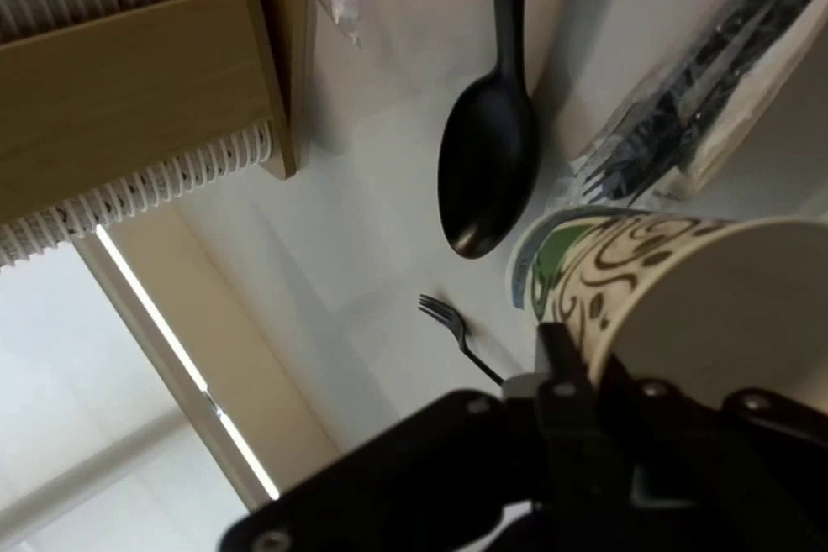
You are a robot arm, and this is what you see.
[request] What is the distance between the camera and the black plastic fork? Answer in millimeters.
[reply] 474 mm.
